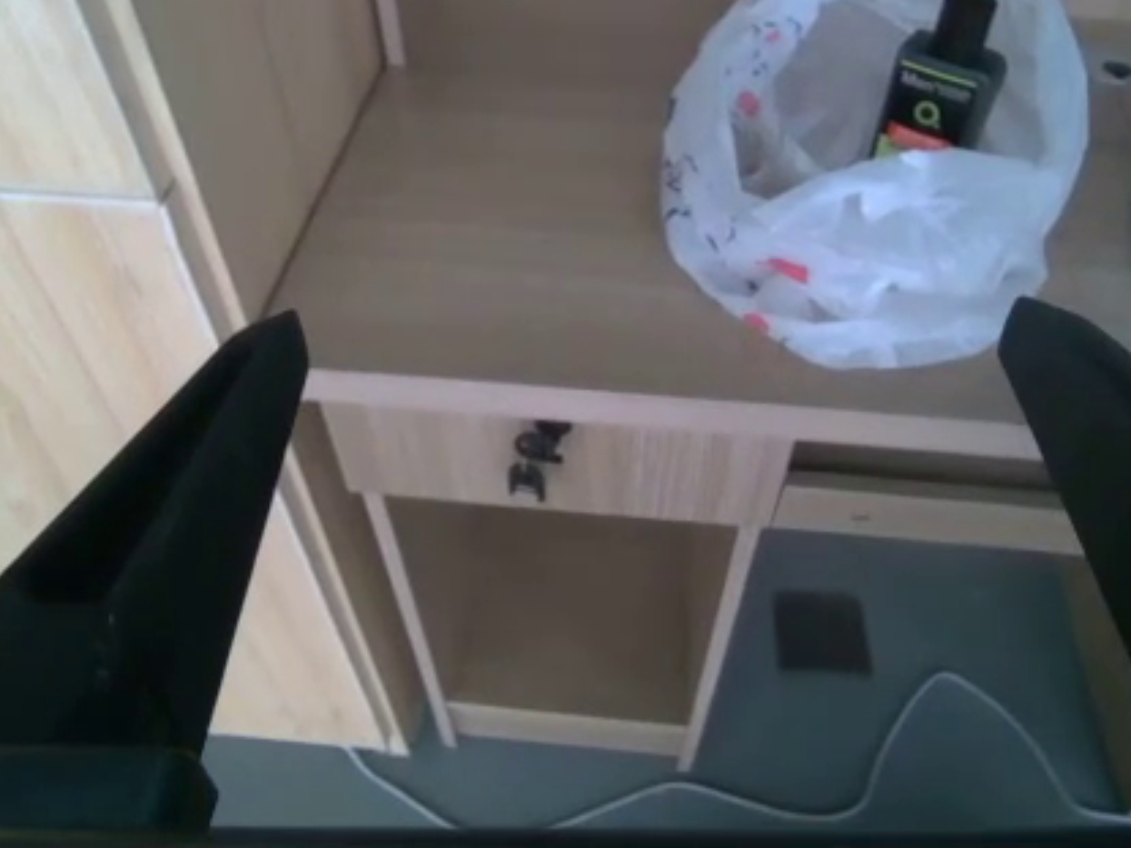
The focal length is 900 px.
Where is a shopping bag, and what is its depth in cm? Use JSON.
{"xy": [868, 167], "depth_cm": 40.6}
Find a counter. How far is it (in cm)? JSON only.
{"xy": [513, 274], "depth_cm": 55.4}
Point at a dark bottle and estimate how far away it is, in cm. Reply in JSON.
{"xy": [936, 80], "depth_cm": 54.8}
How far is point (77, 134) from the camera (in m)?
0.400
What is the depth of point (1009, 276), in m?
0.514
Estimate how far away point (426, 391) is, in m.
0.506
